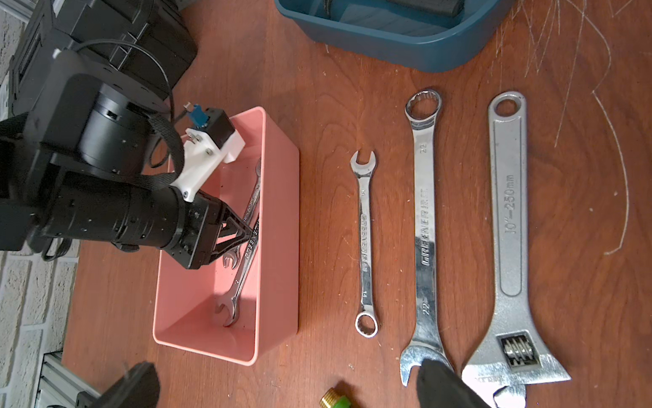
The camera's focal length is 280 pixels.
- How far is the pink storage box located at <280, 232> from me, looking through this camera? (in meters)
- About 0.291 m.
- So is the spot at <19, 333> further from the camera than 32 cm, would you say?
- Yes.
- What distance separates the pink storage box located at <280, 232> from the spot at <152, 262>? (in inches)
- About 12.6 in.
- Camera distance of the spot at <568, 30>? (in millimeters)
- About 263 mm.
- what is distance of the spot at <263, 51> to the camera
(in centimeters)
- About 42.8 cm.
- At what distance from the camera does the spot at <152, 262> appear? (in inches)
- About 18.2 in.
